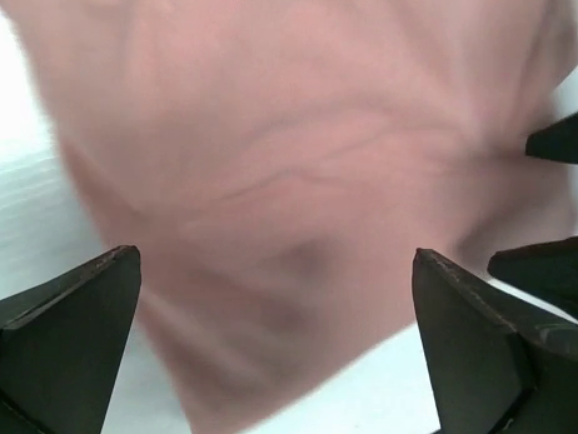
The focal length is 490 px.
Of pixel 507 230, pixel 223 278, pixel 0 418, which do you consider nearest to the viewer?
pixel 0 418

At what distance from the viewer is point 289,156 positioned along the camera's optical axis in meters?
0.23

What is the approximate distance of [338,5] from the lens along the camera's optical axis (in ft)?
0.74

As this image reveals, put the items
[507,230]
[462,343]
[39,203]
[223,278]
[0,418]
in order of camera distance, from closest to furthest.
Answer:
[0,418]
[462,343]
[39,203]
[223,278]
[507,230]

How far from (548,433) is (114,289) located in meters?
0.10

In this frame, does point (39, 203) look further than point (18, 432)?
Yes

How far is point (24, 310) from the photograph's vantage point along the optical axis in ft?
0.31

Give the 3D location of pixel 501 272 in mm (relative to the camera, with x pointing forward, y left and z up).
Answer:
(209, -91, -23)

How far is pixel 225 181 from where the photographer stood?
0.730ft

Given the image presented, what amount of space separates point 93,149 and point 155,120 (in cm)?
2.9

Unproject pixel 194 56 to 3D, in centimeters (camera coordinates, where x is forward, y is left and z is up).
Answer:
(20.4, 4.0, 6.7)

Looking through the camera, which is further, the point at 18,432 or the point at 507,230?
the point at 507,230

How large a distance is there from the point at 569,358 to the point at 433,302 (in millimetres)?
60

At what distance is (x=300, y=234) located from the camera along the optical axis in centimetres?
24.2

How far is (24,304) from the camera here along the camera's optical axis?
0.10 metres

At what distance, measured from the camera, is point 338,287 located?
0.26 metres

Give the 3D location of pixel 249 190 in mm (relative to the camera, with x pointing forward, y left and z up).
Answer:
(228, 18, 12)

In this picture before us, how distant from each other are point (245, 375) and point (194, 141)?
0.12 meters

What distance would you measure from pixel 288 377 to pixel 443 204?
4.85 inches

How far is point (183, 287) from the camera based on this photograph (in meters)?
0.23

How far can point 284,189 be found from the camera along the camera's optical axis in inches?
9.18

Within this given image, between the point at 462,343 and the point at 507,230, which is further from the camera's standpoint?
the point at 507,230

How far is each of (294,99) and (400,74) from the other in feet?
0.19
